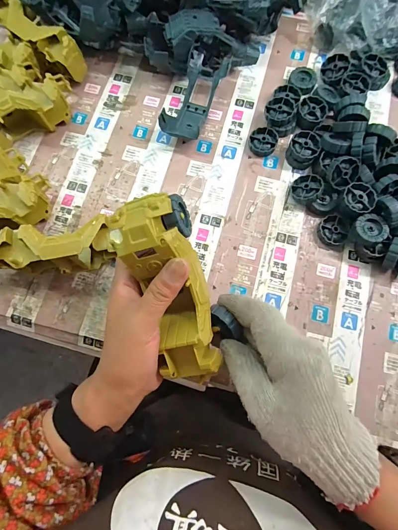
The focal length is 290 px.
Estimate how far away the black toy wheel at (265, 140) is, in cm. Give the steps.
Edge pixels: (263, 126), (263, 157)
Physical size ≈ 4.2 cm
Apparent size = 157 - 126 = 31 px
Distance from the camera = focal length · physical size / apparent size = 290 · 4.2 / 31 = 39.3 cm
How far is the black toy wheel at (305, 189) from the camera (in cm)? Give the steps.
Edge pixels: (290, 189), (323, 189)
Physical size ≈ 4.3 cm
Apparent size = 323 - 290 = 33 px
Distance from the camera = focal length · physical size / apparent size = 290 · 4.3 / 33 = 37.8 cm
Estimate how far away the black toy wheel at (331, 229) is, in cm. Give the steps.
Edge pixels: (316, 230), (349, 230)
Physical size ≈ 4.2 cm
Apparent size = 349 - 316 = 33 px
Distance from the camera = focal length · physical size / apparent size = 290 · 4.2 / 33 = 36.9 cm
